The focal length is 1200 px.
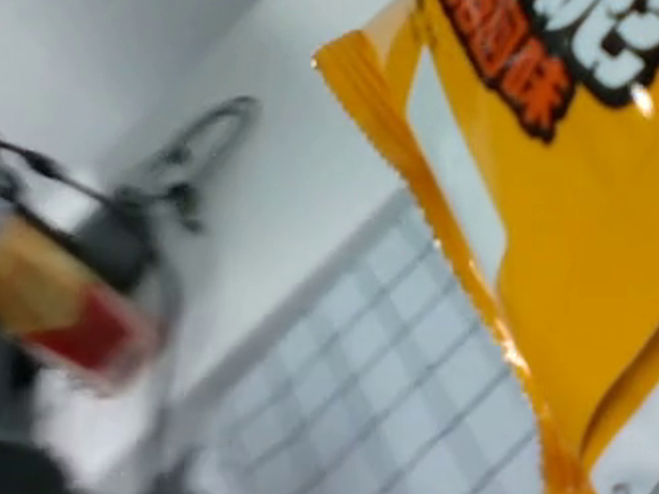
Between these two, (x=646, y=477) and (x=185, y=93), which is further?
(x=185, y=93)

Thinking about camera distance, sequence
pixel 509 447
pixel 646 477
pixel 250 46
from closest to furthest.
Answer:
pixel 646 477, pixel 509 447, pixel 250 46

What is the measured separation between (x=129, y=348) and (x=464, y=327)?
330 mm

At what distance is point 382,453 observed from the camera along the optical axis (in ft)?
1.984

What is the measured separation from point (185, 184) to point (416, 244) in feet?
1.116

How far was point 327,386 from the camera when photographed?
676 mm

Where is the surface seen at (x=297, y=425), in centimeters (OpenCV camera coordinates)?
(-1.7, 9.8, 67.1)

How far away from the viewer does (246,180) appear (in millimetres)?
929

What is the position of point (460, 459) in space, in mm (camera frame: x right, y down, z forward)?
(61, 99, 560)

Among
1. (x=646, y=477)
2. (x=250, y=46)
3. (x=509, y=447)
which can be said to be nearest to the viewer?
(x=646, y=477)

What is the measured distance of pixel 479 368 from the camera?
593 millimetres

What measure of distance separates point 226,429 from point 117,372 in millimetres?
177

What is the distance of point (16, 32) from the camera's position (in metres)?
1.189

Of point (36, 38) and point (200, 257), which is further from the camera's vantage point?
point (36, 38)

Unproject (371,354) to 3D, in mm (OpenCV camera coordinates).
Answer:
(23, 60, 666)

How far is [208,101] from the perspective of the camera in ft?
3.621

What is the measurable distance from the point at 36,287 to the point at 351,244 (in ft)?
0.746

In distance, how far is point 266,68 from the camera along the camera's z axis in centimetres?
106.1

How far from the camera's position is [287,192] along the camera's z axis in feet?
2.833

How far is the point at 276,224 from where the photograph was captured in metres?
0.844

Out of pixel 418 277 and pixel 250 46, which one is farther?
pixel 250 46

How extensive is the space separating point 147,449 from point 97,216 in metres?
0.302
